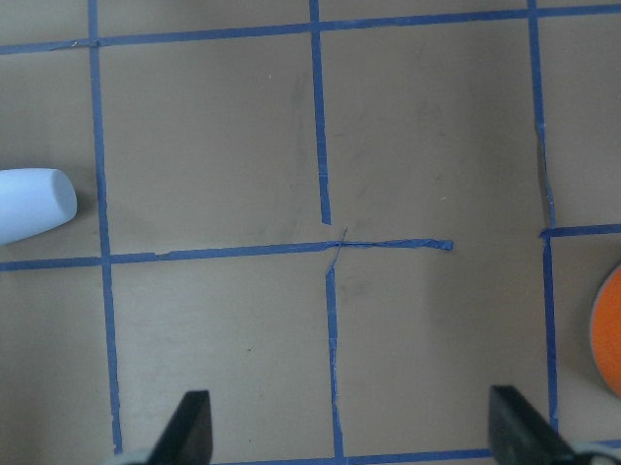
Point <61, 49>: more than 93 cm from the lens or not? No
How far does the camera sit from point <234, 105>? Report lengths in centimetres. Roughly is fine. Roughly 50 cm
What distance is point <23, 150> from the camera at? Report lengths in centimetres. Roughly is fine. Roughly 51 cm
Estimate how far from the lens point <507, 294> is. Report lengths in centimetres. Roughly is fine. Roughly 50 cm
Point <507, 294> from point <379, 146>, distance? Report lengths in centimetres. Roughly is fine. Roughly 21 cm
